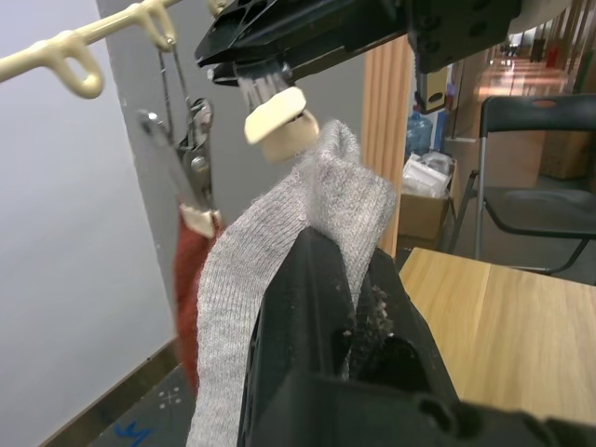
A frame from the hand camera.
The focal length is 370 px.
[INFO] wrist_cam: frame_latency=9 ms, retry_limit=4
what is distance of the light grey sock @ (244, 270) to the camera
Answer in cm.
10.1 cm.
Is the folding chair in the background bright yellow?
No, the chair is black.
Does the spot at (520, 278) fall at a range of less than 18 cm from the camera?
No.
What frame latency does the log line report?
9 ms
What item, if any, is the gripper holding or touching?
A light grey piece of fabric.
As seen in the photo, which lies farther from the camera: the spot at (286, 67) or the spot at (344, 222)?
The spot at (286, 67).
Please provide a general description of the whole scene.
A black gripper is in contact with a light grey cloth item beneath a cream-coloured hanging rack with clips, one of which holds a reddish-brown cloth. Behind them are a pale wall, a light wooden surface and a black folding chair. Cardboard boxes and other stored items are visible farther back.
